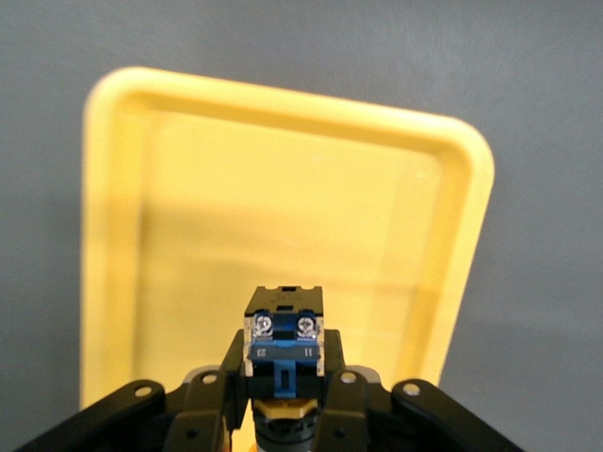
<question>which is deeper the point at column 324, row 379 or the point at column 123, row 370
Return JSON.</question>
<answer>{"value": "point at column 123, row 370"}</answer>
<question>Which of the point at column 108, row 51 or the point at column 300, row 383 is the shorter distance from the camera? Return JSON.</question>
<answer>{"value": "point at column 300, row 383"}</answer>
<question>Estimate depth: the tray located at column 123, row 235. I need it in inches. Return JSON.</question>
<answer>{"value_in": 10.4}</answer>
